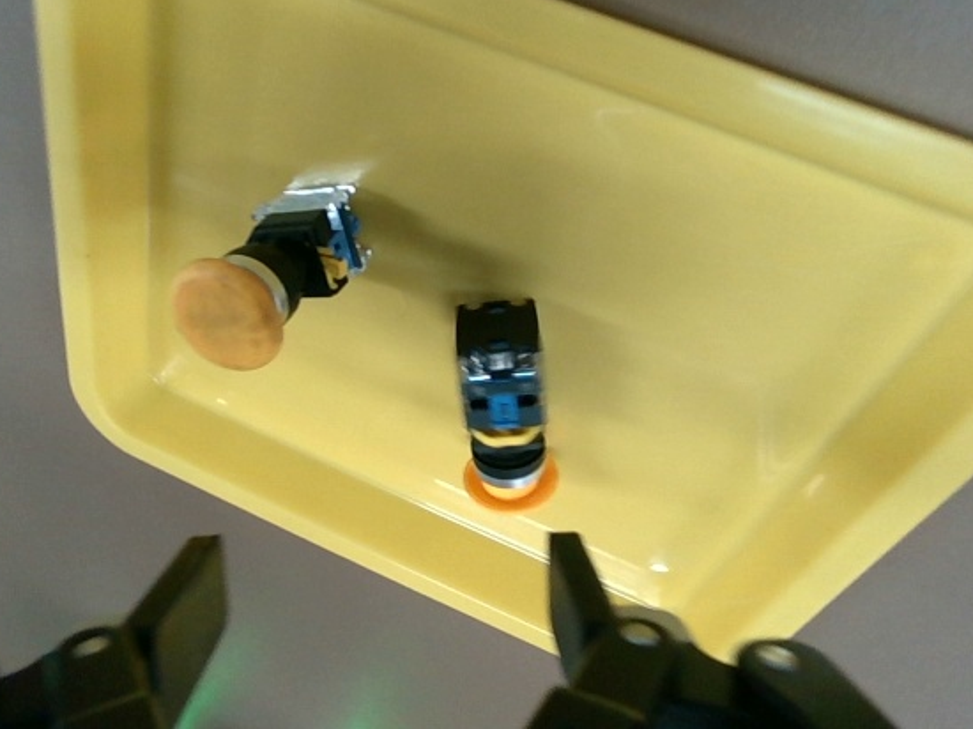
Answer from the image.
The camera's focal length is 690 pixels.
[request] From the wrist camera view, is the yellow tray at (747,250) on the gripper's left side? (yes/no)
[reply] No.
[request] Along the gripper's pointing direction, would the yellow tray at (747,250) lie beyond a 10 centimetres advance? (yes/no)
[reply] No.
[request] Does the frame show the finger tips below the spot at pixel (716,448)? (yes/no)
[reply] Yes.
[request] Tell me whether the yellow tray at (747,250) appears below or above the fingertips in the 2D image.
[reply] Above.
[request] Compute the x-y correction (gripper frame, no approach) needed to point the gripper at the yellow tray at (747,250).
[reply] Right: 11.3 centimetres, up: 7.1 centimetres.
